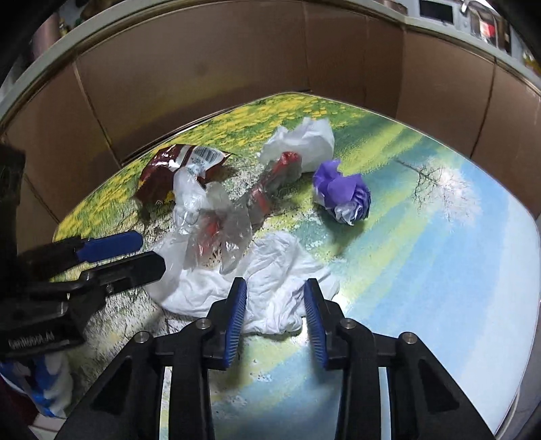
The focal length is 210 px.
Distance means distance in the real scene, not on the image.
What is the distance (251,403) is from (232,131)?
0.335 m

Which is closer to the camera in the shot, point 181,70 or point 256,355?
point 256,355

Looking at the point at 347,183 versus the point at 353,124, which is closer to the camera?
the point at 347,183

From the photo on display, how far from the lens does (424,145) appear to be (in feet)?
0.752

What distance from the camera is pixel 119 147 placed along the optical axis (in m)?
0.353

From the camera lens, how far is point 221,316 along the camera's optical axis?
0.083m

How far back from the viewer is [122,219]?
7.97 inches

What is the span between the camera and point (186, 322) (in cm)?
12.3

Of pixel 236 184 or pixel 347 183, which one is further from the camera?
pixel 236 184

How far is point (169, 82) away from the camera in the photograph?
0.326 meters

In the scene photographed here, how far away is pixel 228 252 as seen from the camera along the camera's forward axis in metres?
0.133

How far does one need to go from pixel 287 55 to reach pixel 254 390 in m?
0.652

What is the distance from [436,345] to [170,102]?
56.8 centimetres

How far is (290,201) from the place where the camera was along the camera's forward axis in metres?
0.183

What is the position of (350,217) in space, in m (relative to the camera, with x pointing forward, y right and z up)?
(0.133, 0.050, 0.009)

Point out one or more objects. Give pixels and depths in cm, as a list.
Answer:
- flat white sheet (270, 281): 12.1 cm
- purple wrapper (344, 194): 13.1 cm
- red wrapper (270, 184): 16.5 cm

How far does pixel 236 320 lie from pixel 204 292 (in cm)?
4.1

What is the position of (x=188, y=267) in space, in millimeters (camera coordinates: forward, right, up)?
(128, -57, -25)
